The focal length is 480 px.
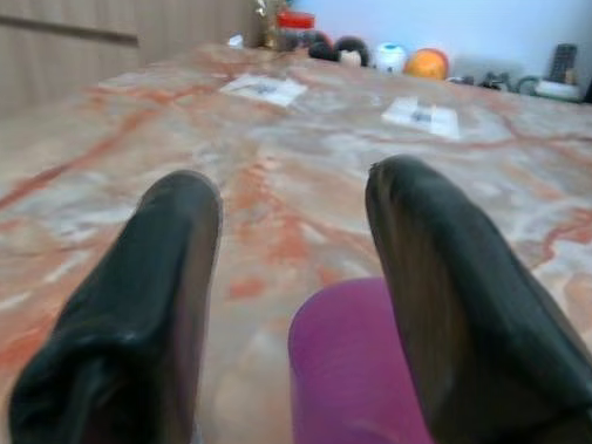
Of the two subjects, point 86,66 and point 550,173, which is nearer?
point 550,173

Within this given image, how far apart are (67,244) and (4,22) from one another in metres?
0.951

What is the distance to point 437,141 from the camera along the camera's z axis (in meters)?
0.573

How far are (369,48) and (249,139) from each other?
58.7cm

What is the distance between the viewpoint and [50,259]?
1.015 feet

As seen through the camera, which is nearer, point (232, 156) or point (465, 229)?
point (465, 229)

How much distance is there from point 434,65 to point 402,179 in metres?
0.926

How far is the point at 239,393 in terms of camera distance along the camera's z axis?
22.6 centimetres

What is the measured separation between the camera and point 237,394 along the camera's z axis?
0.225m

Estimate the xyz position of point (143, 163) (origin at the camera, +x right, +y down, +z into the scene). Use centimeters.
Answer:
(-14.4, -5.5, 44.7)

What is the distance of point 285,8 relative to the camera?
3.307 feet

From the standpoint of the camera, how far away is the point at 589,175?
524mm

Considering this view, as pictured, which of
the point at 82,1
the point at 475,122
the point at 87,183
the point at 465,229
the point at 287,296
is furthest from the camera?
the point at 82,1

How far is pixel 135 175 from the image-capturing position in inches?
16.67

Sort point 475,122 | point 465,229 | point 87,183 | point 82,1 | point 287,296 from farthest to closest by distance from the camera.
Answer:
1. point 82,1
2. point 475,122
3. point 87,183
4. point 287,296
5. point 465,229

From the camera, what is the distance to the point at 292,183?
1.417ft

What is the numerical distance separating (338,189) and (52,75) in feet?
2.795

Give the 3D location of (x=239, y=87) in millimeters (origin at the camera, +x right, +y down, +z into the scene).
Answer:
(-85, -202, 720)

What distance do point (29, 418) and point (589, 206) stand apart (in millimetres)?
499

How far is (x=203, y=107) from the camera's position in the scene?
2.012 ft

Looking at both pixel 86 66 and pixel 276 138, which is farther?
pixel 86 66

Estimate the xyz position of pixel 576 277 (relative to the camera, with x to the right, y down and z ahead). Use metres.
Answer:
(0.200, 0.040, 0.342)

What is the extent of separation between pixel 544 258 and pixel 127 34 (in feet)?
2.635
